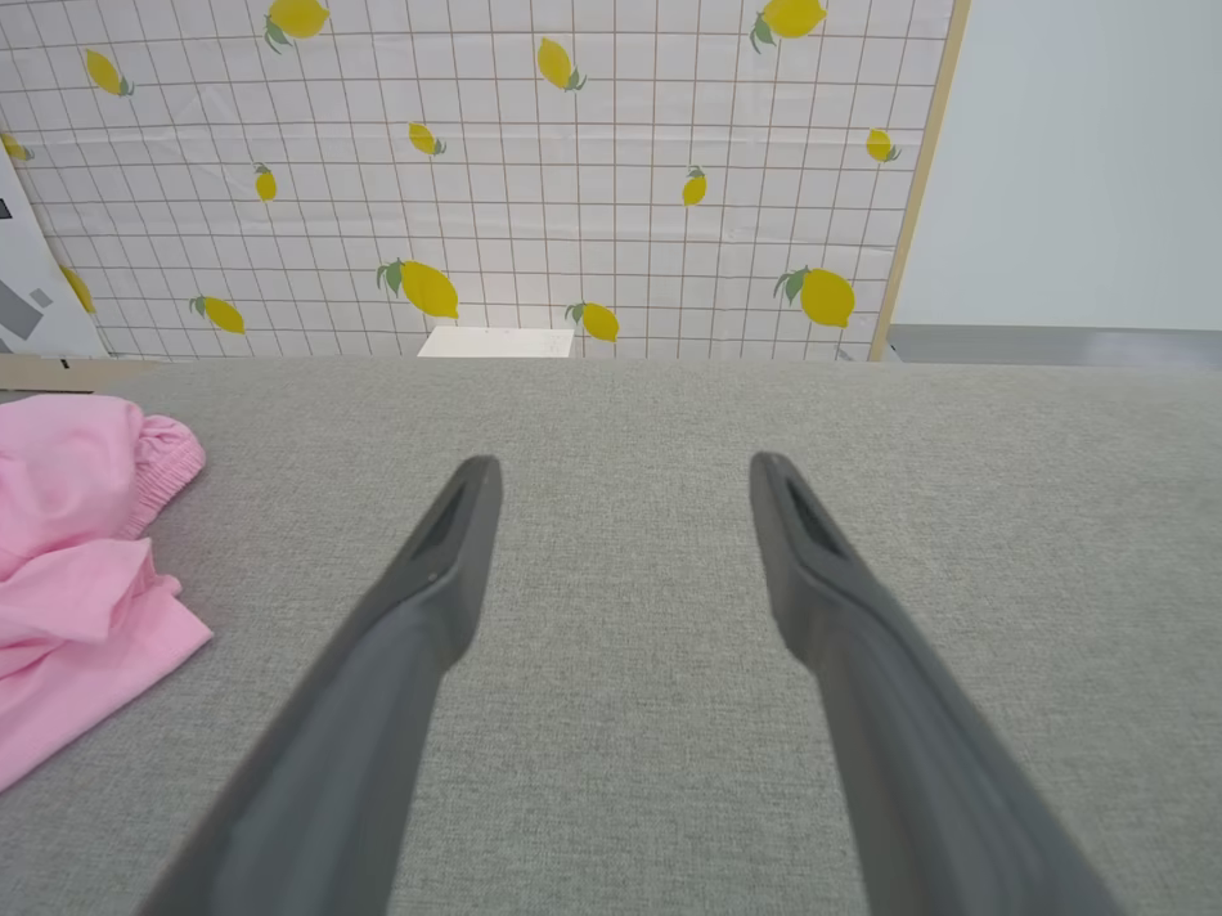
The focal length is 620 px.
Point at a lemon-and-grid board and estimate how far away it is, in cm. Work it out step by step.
Location: (341, 167)
Endpoints: (22, 174), (912, 174)
Span in pixels = 912 − 22 = 890 px
Real span ≈ 123.9 cm
Distance from the camera = focal length × real span / span in pixels = 620 × 123.9 / 890 = 86.3 cm
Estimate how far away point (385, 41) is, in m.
0.749
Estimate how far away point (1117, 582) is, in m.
0.261
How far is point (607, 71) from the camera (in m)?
0.757
